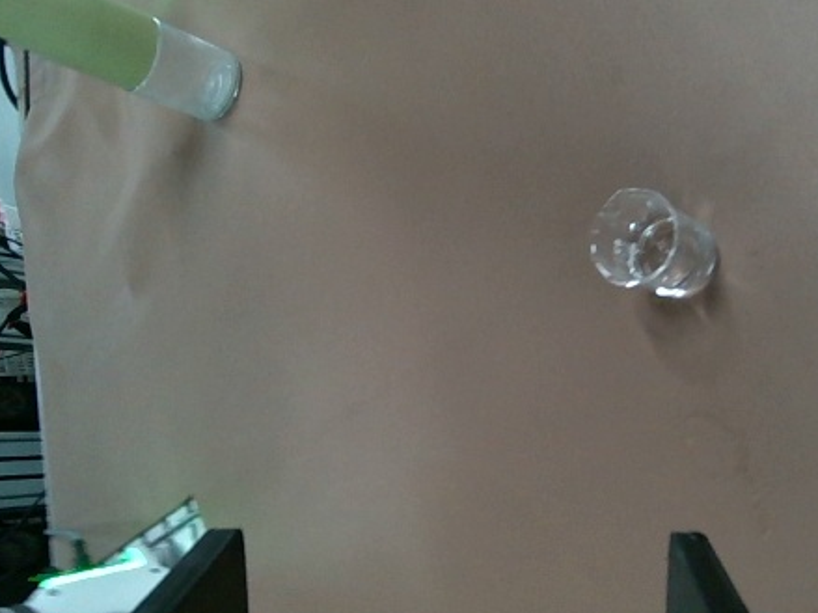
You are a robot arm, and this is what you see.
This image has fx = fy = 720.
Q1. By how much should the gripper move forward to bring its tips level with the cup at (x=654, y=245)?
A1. Looks like 25.4 cm.

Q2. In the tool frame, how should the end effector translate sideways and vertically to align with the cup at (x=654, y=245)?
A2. Shift 9.5 cm to the right and 5.4 cm up.

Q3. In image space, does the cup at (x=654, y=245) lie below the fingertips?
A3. No.

